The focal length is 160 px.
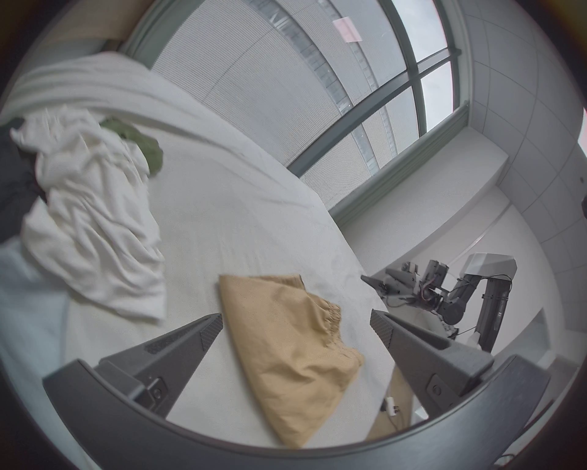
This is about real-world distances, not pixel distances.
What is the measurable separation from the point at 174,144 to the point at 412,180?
7.802ft

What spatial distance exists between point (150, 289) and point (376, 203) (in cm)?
226.8

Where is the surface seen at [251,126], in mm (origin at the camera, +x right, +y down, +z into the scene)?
(-311, -809, 1010)

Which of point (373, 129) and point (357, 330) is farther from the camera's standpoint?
point (373, 129)

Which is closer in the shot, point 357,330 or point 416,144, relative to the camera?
point 357,330

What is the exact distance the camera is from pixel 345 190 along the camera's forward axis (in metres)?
1.780

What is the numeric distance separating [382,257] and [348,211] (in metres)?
0.715

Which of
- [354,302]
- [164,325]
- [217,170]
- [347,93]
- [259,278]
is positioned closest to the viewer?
[164,325]

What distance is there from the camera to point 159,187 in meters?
0.215

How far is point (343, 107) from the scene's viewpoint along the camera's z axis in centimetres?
112.1

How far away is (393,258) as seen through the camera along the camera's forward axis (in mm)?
1722

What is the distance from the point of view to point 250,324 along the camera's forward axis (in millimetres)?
181

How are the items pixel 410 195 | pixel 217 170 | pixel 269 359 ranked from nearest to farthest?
1. pixel 269 359
2. pixel 217 170
3. pixel 410 195

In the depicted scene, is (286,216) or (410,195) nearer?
(286,216)

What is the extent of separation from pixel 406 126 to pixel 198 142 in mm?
2043

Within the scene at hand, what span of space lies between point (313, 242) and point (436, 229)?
5.981 feet

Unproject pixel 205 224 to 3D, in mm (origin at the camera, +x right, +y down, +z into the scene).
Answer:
(-156, -20, 261)

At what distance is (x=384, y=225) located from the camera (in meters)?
1.844

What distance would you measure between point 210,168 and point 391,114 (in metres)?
1.764

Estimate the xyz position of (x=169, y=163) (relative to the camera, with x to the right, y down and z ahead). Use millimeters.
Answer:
(-256, -148, 258)

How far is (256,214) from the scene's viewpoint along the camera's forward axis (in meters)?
0.412

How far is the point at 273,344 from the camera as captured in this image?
17.3cm

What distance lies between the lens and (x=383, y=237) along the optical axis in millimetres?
1828
